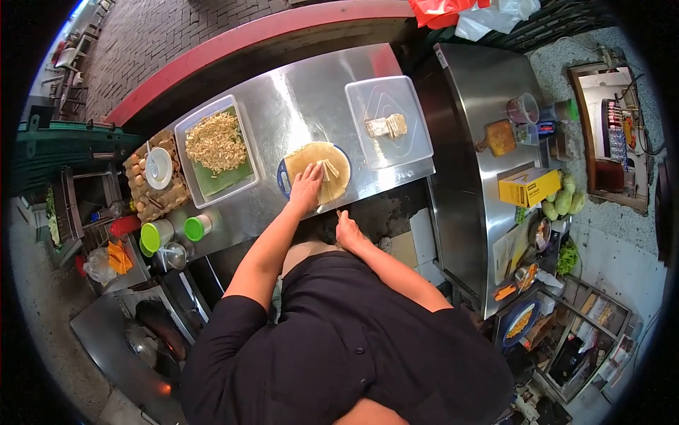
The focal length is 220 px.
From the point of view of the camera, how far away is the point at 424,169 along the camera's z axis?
817 mm

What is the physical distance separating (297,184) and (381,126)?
35.6 centimetres

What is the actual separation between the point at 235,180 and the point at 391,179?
1.946 ft

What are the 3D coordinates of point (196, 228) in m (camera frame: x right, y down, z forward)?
(-0.522, 0.059, 0.654)

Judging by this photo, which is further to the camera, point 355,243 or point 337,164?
point 337,164

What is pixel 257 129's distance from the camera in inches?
28.23

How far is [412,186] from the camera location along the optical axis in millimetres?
1571

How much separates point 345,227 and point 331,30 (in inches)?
36.09

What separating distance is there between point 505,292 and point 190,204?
1.694 m

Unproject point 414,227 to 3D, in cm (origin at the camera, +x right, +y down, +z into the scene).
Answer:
(58.7, 12.8, 168.1)

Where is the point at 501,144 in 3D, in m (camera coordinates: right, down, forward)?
(0.737, -0.312, 0.768)

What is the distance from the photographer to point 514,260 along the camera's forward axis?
2.983 feet

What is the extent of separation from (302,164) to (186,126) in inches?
21.04

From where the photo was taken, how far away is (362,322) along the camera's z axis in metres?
0.286

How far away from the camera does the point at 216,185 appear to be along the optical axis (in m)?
0.727

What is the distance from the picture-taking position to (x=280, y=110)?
0.710 meters

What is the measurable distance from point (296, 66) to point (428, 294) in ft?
2.800

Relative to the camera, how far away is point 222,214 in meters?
0.775

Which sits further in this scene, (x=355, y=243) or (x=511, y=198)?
(x=511, y=198)

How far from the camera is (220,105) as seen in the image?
26.54 inches
